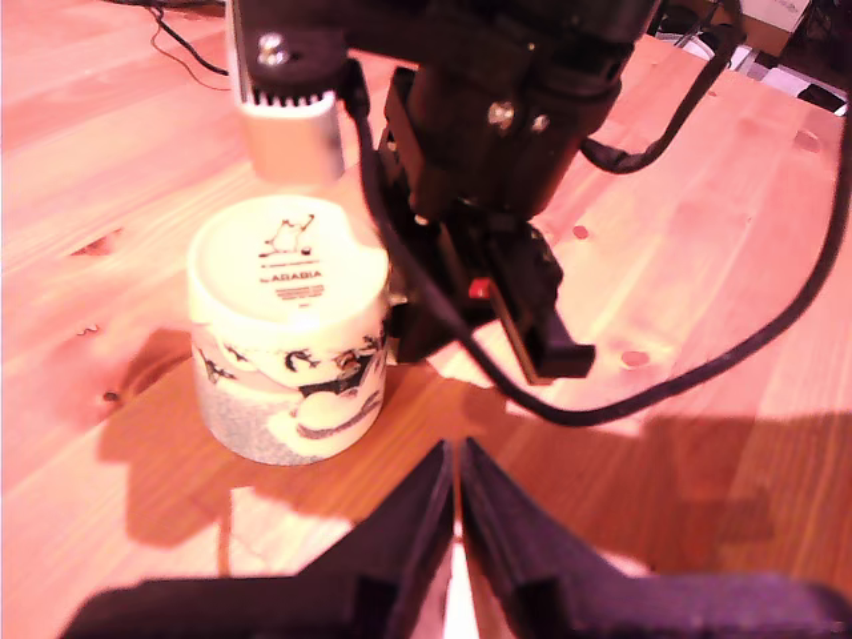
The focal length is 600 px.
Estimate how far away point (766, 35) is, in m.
1.565
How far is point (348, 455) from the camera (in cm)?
25.9
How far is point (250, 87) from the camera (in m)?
0.149
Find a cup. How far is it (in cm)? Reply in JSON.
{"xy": [288, 273], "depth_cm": 21.5}
